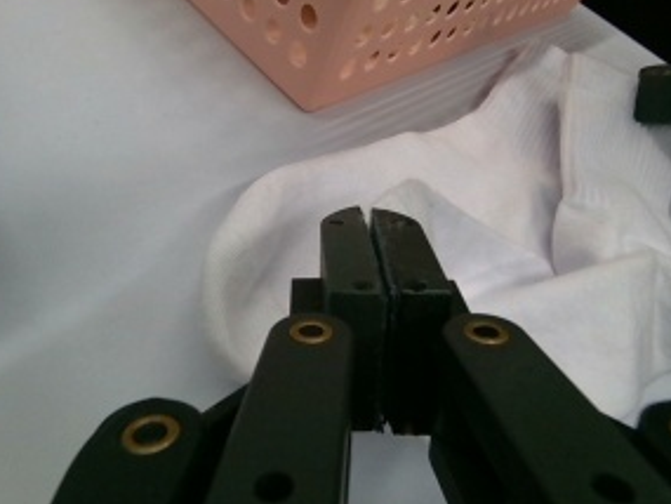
38cm: is the spot at pixel [229, 78] farther than that from the camera? Return a boolean.
false
40cm: is the sock located at [547, 269] farther than that from the camera? Return a boolean.
false
9cm: is the spot at pixel [116, 118] farther than that from the camera? Return a boolean.
true
7cm: is the spot at pixel [147, 342] farther than that from the camera? Return a boolean.
true
6.9cm: is the spot at pixel [34, 246] farther than that from the camera? Return a boolean.
true
50cm: is the spot at pixel [554, 210] farther than that from the camera? Return a boolean.
false
Is the spot at pixel [109, 375] less than 20cm away from where the picture was taken? Return a boolean.
true
